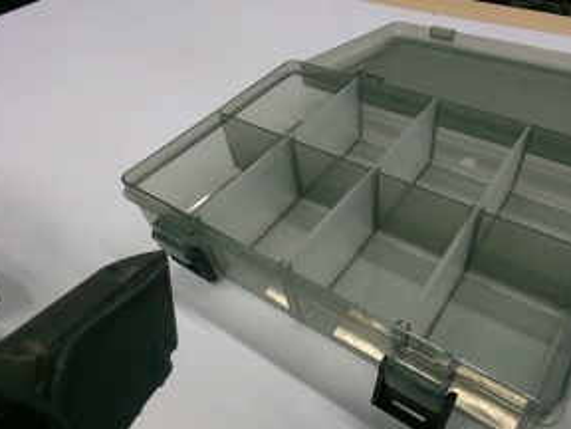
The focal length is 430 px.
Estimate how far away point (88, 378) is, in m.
0.060
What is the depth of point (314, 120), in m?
0.225
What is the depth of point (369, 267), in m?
0.206
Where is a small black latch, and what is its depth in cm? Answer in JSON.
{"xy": [419, 406], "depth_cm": 14.7}
